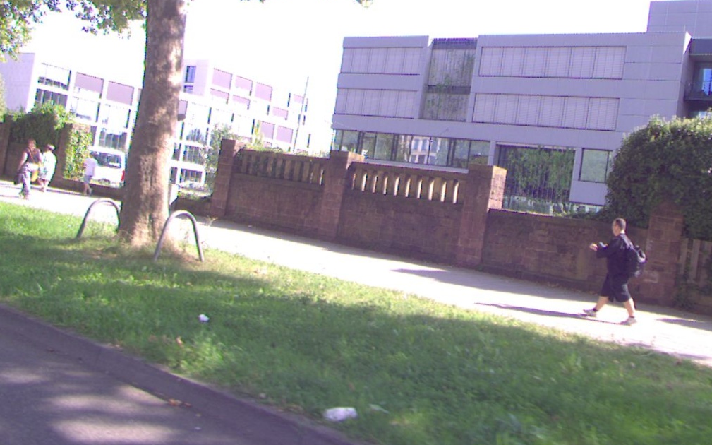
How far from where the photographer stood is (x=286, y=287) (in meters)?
9.63

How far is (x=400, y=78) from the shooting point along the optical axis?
203ft

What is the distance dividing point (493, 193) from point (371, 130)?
47.1 meters

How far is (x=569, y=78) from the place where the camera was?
169ft

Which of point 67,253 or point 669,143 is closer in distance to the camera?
point 67,253

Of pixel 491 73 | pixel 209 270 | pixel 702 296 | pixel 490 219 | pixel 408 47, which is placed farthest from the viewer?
pixel 408 47

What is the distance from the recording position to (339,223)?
783 inches

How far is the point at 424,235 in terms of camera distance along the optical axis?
712 inches

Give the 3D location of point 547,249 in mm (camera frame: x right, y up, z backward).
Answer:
(4488, -621, -15844)

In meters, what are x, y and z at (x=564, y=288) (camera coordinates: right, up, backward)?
(4.73, -1.45, -15.29)

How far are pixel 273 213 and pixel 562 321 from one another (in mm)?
12684

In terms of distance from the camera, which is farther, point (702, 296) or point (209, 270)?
point (702, 296)

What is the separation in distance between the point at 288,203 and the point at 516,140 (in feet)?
119

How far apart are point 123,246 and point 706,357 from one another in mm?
8138

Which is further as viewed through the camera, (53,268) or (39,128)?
(39,128)

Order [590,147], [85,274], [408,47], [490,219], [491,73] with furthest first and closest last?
[408,47]
[491,73]
[590,147]
[490,219]
[85,274]

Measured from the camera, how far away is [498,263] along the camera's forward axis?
16605 mm

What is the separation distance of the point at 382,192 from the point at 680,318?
354 inches

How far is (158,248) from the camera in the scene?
10086 mm

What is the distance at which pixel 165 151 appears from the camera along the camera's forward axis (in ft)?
35.6

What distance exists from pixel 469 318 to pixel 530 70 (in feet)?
158

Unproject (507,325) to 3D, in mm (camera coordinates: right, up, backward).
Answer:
(1990, -1298, -8954)

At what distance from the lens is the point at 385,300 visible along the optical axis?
9.34m
